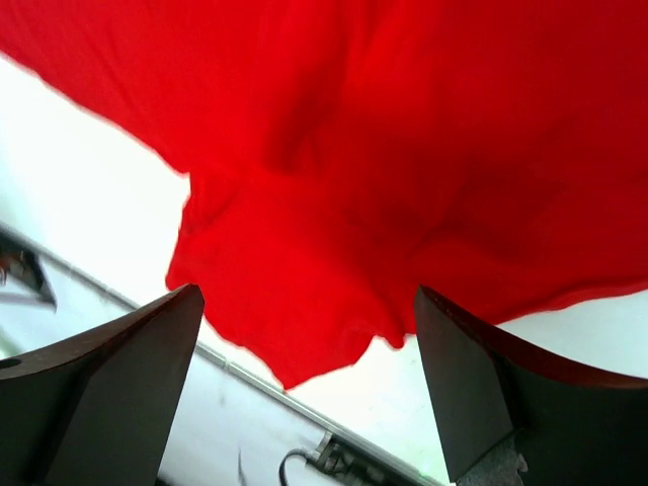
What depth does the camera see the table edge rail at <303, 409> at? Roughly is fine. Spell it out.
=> forty centimetres
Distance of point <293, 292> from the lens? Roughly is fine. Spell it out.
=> thirty centimetres
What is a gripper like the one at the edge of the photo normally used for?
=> It is used for grasping and moving objects.
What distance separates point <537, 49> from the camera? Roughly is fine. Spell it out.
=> fifteen centimetres
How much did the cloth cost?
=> The photo can't show what the cloth cost.
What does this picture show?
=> A red piece of fabric lies on a white surface, with the two dark jaws of a gripper reaching in from the bottom corners.
